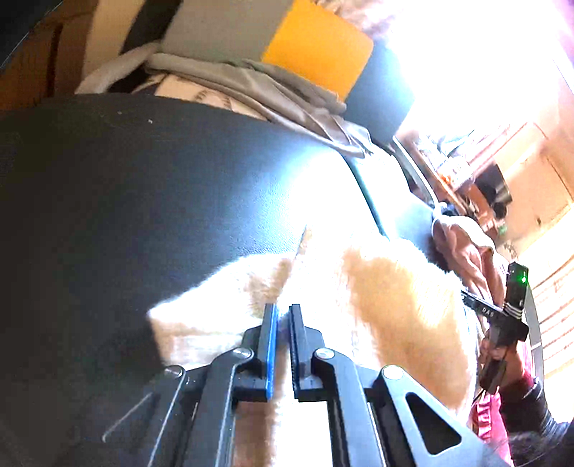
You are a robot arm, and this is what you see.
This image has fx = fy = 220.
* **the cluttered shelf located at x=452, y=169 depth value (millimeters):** 1156
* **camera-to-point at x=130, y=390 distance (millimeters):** 92
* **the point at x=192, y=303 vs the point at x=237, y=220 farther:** point at x=237, y=220
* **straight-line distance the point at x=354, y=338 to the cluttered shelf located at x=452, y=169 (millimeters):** 1656
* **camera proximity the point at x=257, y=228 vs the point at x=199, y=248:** point at x=199, y=248
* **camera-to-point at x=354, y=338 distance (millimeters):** 156
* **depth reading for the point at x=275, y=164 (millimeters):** 276
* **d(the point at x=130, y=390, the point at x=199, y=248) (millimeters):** 122
